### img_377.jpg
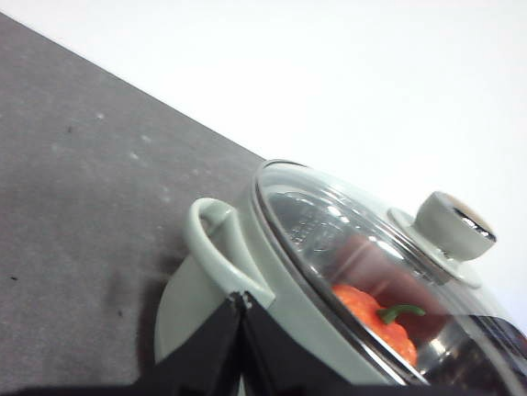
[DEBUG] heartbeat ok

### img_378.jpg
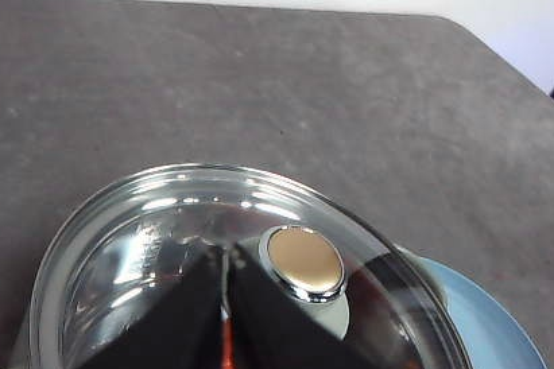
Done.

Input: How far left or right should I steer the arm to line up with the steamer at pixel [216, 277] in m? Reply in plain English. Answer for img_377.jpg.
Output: About 0.011 m to the left.
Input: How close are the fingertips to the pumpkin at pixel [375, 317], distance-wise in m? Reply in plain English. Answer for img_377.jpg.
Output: Estimated at 0.201 m.
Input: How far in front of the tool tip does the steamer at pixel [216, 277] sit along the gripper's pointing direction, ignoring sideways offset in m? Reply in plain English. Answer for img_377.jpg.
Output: Roughly 0.058 m ahead of the tips.
